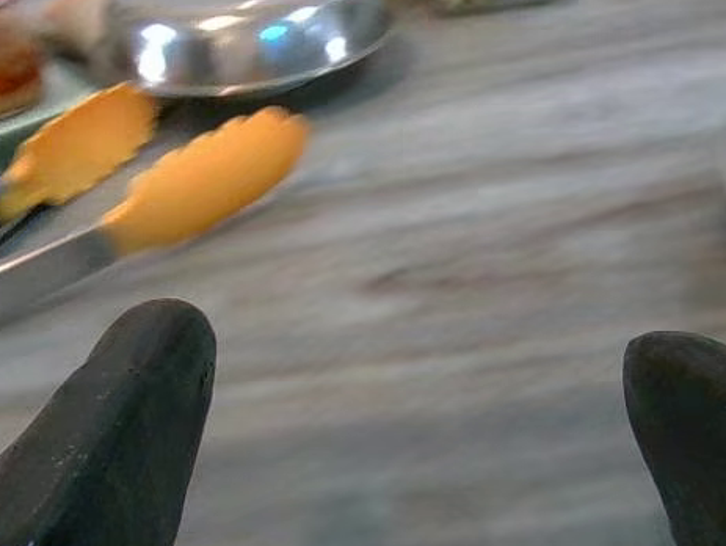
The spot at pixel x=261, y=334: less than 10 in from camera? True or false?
True

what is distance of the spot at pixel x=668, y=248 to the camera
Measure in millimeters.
I'd say 176 mm.

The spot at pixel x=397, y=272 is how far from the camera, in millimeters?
That's 187 mm.

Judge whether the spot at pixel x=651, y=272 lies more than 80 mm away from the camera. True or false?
True

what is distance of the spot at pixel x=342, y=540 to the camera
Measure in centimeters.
Maybe 12.2 cm.

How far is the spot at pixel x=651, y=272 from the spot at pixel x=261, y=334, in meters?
I'd say 0.108 m.

